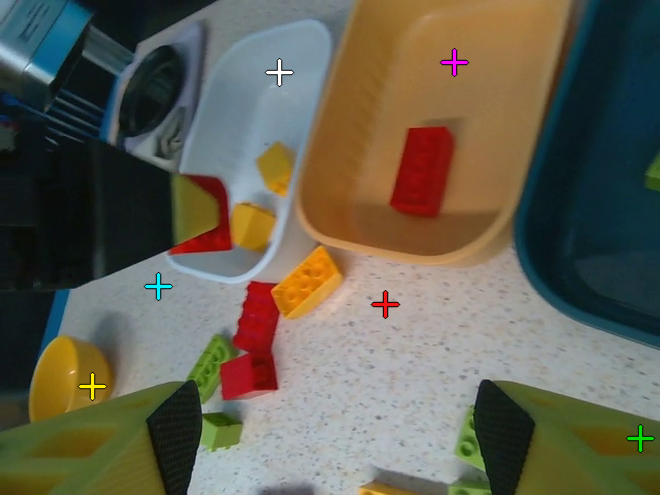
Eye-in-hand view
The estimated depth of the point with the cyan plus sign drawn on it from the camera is 0.498 meters.
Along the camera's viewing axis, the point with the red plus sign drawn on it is 0.318 meters out.
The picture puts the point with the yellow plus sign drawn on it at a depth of 0.462 meters.
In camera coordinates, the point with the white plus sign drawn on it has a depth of 0.439 meters.
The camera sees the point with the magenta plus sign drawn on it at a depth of 0.332 meters.
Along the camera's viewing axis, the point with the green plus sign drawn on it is 0.064 meters out.
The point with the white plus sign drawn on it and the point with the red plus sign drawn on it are 0.284 meters apart.
